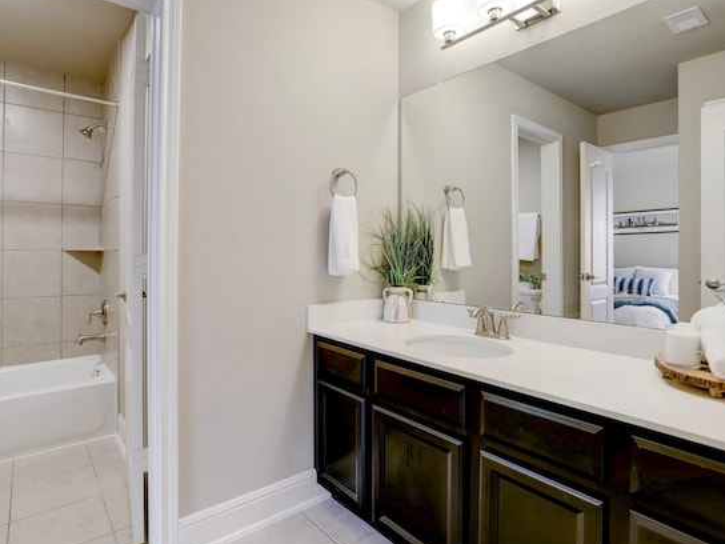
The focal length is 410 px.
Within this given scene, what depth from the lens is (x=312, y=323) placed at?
1939 mm

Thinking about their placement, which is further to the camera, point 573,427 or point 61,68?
point 61,68

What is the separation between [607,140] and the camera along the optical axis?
4.99 ft

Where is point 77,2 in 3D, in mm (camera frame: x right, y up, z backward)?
(-1471, 1395, -2105)

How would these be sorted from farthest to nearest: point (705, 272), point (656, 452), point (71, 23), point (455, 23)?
point (71, 23)
point (455, 23)
point (705, 272)
point (656, 452)

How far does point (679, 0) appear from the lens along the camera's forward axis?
135 cm

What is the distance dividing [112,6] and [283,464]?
2489 millimetres

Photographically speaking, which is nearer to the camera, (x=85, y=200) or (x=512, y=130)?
(x=512, y=130)

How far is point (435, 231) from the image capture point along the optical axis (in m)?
2.16

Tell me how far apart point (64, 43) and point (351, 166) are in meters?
2.09

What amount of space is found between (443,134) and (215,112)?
1.12m

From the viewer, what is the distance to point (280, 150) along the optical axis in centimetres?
184

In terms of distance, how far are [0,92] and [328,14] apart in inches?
98.2

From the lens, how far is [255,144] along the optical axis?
5.77 ft

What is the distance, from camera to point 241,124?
172cm

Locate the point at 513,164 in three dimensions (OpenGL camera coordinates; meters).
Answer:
(0.68, 0.49, -1.86)

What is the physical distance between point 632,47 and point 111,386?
3276 mm

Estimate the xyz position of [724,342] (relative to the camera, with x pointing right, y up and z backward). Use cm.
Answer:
(89, -17, -102)

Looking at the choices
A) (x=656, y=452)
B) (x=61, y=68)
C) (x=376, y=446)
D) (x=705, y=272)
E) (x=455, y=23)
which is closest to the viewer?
(x=656, y=452)

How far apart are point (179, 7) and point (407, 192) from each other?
1325 millimetres

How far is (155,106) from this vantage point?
1.52 m

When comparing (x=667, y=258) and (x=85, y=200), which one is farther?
(x=85, y=200)

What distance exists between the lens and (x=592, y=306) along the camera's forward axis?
1.55 metres
